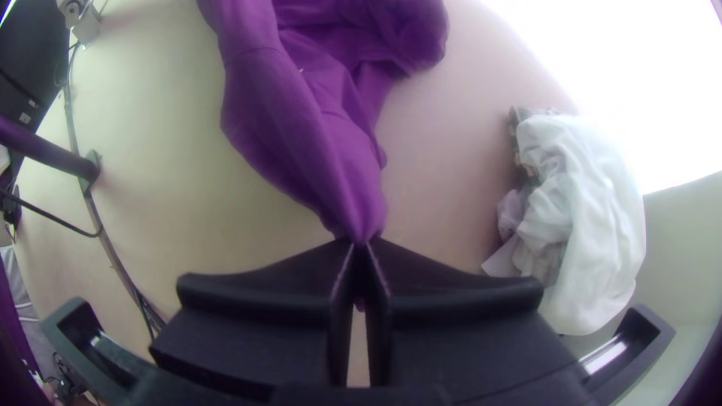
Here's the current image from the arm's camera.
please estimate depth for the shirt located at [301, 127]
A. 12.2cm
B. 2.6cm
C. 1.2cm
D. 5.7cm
A
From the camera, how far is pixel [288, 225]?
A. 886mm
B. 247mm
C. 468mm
B
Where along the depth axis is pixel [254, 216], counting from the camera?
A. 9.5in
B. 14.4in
A
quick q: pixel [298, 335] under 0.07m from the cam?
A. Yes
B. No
A
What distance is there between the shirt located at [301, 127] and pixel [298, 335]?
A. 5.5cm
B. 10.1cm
B
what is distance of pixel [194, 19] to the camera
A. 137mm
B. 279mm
B
